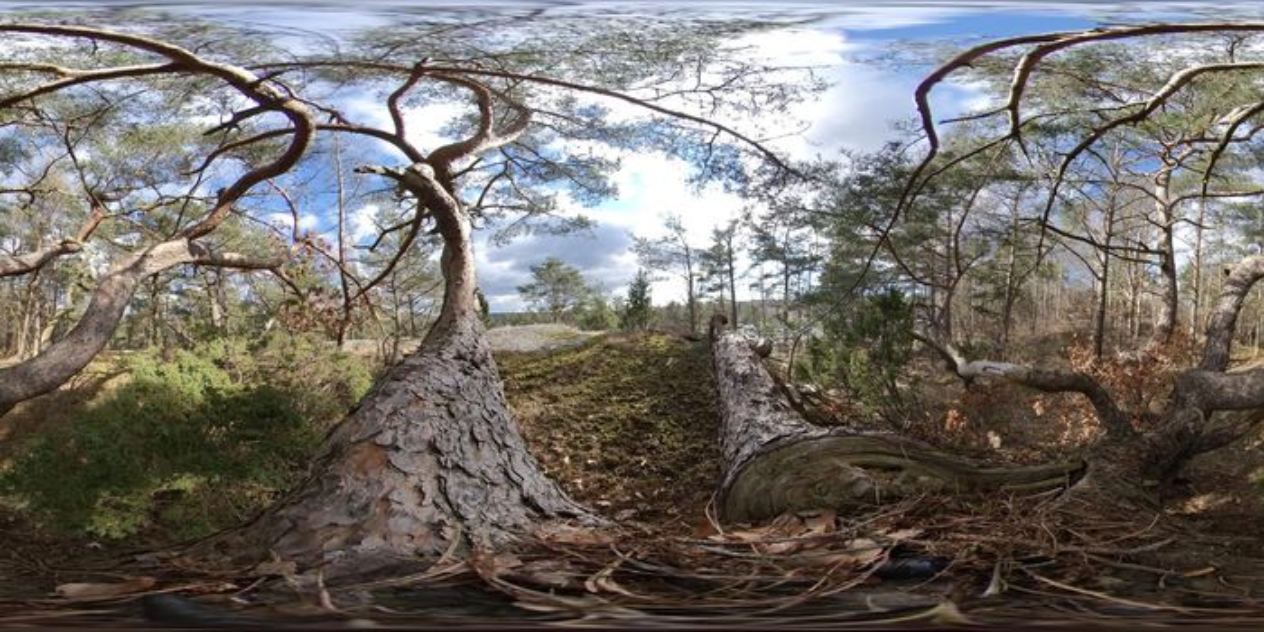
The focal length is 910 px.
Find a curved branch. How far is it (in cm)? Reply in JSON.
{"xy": [1039, 381], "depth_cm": 408.0}
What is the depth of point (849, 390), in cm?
432.1
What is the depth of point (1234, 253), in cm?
405.7
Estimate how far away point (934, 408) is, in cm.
413.7
